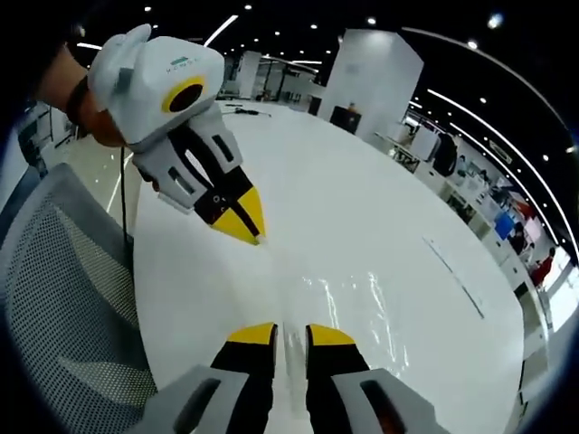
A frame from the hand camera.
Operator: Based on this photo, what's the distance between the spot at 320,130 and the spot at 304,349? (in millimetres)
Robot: Roughly 1035 millimetres.
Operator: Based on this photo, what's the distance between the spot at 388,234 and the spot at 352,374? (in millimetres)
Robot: Roughly 368 millimetres.
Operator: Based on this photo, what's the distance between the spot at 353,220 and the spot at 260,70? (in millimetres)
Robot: Roughly 6071 millimetres.
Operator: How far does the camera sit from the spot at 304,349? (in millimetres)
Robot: Roughly 171 millimetres.
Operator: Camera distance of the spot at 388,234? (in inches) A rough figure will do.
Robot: Roughly 14 inches.
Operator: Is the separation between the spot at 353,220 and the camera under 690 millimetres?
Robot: Yes.
